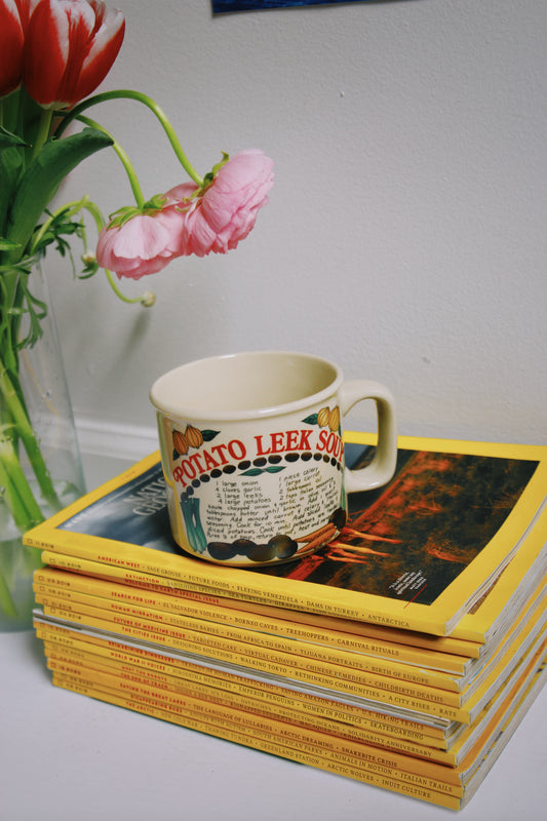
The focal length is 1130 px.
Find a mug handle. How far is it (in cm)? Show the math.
Location: (384, 434)
Opposite edges: (369, 381), (376, 486)
Size in the image = sqrt((376 - 369)^2 + (486 - 381)^2) = 105 px
Physical size ≈ 6.3 cm
Distance = focal length * physical size / size in the image = 1130 * 6.3 / 105 = 67.8 cm
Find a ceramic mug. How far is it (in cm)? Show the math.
Location: (263, 454)
Opposite edges: (168, 489), (392, 404)
Size in the image = sqrt((392 - 168)^2 + (489 - 404)^2) = 240 px
Physical size ≈ 13.0 cm
Distance = focal length * physical size / size in the image = 1130 * 13.0 / 240 = 61.2 cm
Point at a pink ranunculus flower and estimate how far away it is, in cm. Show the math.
Location: (224, 204)
Opposite edges: (181, 251), (268, 158)
Size in the image = sqrt((268 - 181)^2 + (251 - 158)^2) = 127 px
Physical size ≈ 7.0 cm
Distance = focal length * physical size / size in the image = 1130 * 7.0 / 127 = 62.3 cm
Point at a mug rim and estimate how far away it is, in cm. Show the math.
Location: (243, 413)
Opposite edges: (151, 400), (342, 380)
Size in the image = sqrt((342 - 151)^2 + (400 - 380)^2) = 192 px
Physical size ≈ 10.2 cm
Distance = focal length * physical size / size in the image = 1130 * 10.2 / 192 = 60.0 cm
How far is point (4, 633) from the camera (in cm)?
75.0
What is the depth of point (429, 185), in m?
0.74
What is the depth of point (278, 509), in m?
0.61
